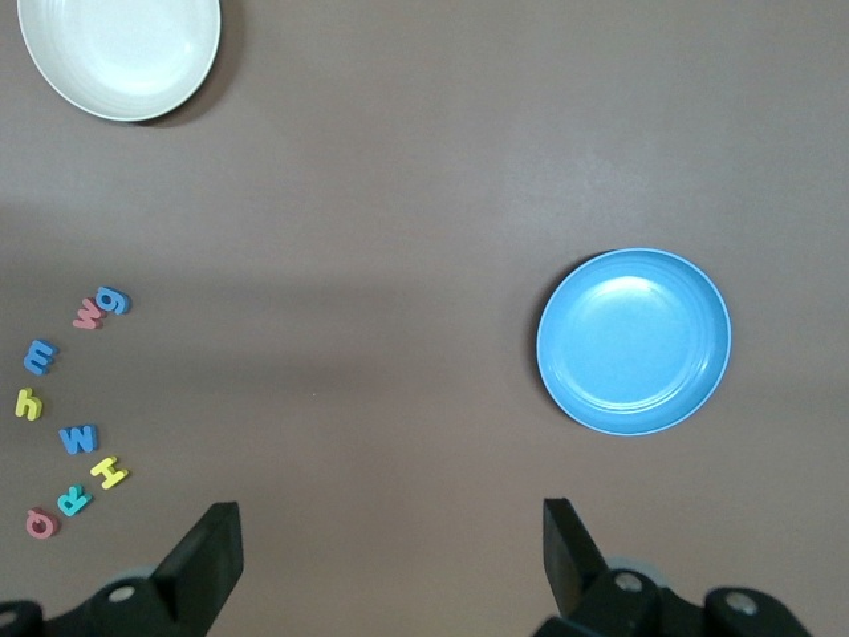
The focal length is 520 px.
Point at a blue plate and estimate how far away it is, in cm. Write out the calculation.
Position in the image: (634, 328)
Opposite edges: (537, 341), (730, 341)
Span in the image = 730 - 537 = 193 px
True span ≈ 19.5 cm
Distance = focal length × true span / span in the image = 520 × 19.5 / 193 = 52.5 cm
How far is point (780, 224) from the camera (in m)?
0.523
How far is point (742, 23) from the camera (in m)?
0.496
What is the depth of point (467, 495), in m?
0.583
